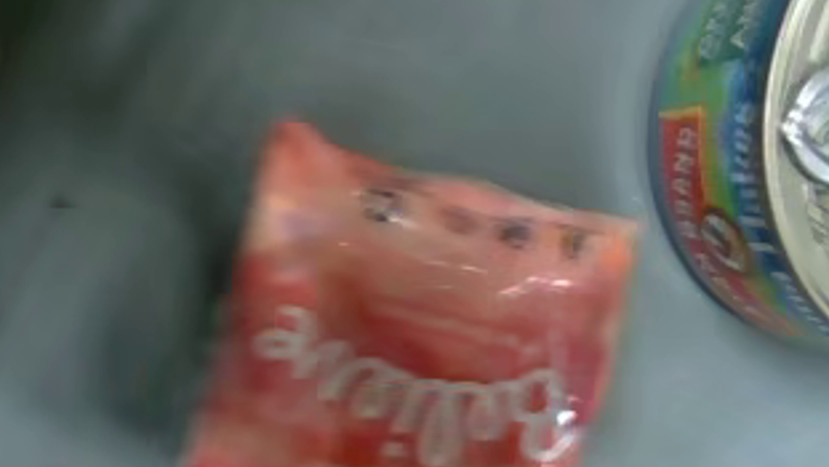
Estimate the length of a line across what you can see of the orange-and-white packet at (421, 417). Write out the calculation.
Physical size: about 4.9 cm
Endpoints: (218, 366), (577, 457)
Size in pixels = sqrt((577 - 218)^2 + (457 - 366)^2) = 370 px
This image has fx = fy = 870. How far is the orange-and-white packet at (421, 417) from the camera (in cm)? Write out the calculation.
Depth = focal length * physical size / size in pixels = 870 * 4.9 / 370 = 11.5 cm
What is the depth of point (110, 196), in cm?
13.5
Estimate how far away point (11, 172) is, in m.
0.132
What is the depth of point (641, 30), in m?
0.140
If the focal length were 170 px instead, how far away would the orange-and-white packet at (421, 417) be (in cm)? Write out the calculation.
Depth = focal length * physical size / size in pixels = 170 * 4.9 / 370 = 2.3 cm
